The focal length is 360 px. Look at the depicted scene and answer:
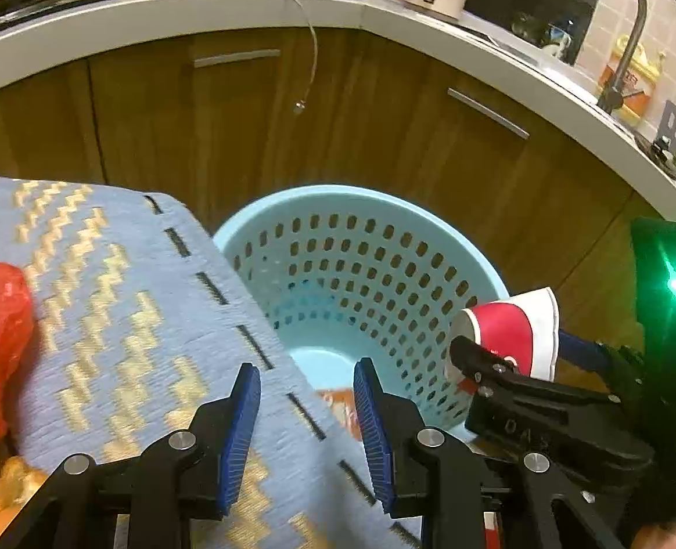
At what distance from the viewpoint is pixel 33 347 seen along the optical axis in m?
0.115

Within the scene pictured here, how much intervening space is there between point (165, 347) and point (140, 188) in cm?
37.2

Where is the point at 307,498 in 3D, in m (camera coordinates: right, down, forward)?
(-0.010, 0.087, 0.119)

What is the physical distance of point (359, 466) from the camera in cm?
14.6

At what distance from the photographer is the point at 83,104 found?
279 mm

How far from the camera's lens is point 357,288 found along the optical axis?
1.443ft

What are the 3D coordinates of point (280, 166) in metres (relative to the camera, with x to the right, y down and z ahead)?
(-0.105, -0.204, 0.643)

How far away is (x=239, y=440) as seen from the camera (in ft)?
0.281

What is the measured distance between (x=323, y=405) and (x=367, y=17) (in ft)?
1.957

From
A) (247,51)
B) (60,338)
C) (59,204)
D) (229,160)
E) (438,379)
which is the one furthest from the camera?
(229,160)

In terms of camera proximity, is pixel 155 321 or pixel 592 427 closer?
pixel 592 427

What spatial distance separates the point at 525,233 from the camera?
0.523 meters

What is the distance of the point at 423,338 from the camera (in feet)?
1.326

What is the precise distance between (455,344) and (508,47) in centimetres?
90.1

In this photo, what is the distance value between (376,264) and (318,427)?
11.03 inches

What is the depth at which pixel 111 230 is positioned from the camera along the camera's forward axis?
173 mm

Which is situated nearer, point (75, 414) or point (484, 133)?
point (75, 414)

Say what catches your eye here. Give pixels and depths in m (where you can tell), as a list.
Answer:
- light blue perforated basket (355, 271): 0.424 m
- orange snack wrapper (338, 404)
